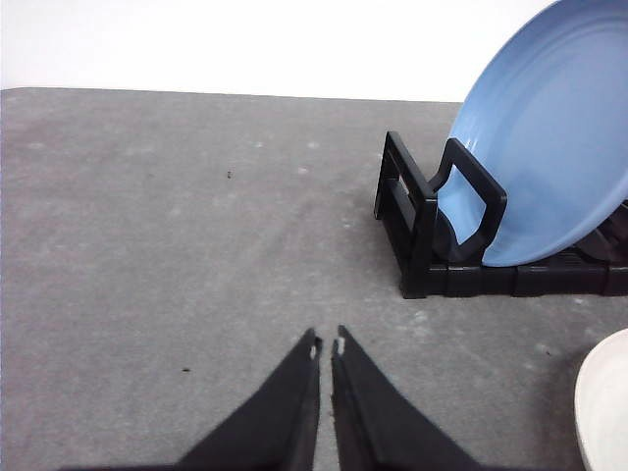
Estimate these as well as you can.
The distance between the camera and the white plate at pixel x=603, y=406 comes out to 23.1 cm.
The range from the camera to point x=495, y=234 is 30.3 cm.
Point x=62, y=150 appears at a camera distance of 48.1 cm.
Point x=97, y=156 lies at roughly 47.5 cm from the camera.
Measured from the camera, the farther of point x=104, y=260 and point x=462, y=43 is point x=462, y=43.
